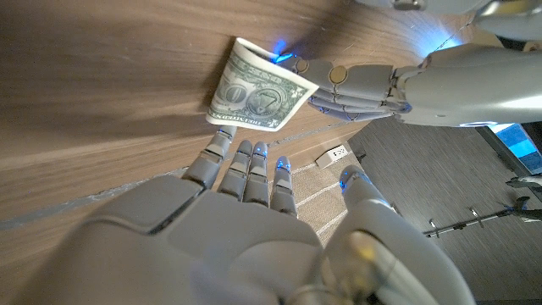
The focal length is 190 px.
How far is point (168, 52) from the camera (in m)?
0.109
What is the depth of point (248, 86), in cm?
13.9
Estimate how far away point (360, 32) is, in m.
0.197
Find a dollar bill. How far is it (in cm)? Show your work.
Location: (262, 92)
Edge pixels: (221, 78), (297, 109)
Span in pixels = √((297 - 221)² + (109 - 78)²) = 82 px
Real span ≈ 6.7 cm
Distance = focal length · real span / span in pixels = 190 · 6.7 / 82 = 15.5 cm
